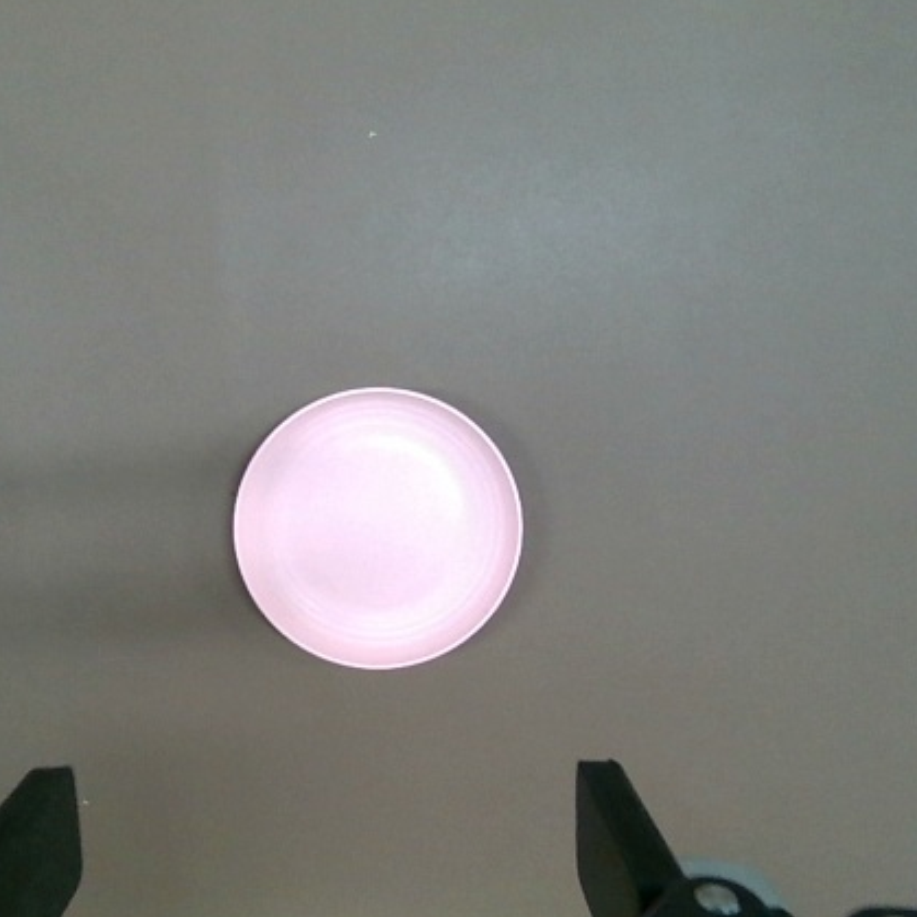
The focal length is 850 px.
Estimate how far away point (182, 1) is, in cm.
55.0
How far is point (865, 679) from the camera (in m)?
0.619
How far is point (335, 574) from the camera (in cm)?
59.9
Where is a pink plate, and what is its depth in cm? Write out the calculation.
Pixel: (375, 517)
Edges: (235, 528), (521, 528)
Apparent size = 521 − 235 = 286 px
Physical size ≈ 19.7 cm
Depth = focal length × physical size / apparent size = 850 × 19.7 / 286 = 58.5 cm
